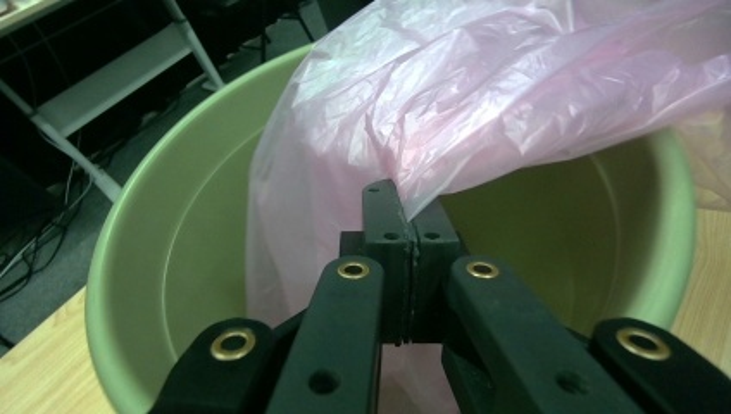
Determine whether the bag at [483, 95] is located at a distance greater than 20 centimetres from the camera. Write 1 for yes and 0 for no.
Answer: 0
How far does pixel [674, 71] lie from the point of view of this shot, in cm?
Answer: About 9.9 centimetres.
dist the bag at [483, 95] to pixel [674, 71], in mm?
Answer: About 49 millimetres.
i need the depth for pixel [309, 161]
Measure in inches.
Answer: About 5.6 inches.
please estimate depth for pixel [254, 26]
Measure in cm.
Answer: About 214.2 centimetres.
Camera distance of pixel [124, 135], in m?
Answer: About 1.882 metres.
